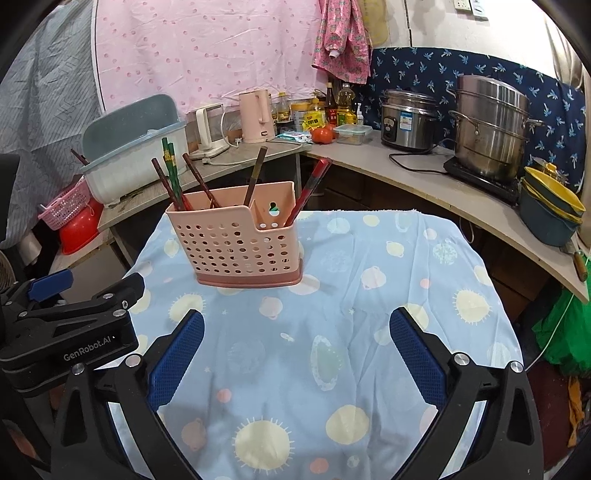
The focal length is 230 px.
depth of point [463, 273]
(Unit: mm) It's roughly 315 millimetres from the lens.
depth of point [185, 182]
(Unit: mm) It's roughly 632 millimetres from the lens.
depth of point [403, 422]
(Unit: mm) It's roughly 176 millimetres from the lens.
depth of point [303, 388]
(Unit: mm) It's roughly 229 millimetres from the lens.
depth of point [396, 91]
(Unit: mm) It's roughly 699 millimetres from the lens.
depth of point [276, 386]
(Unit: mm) It's roughly 233 millimetres from the lens.
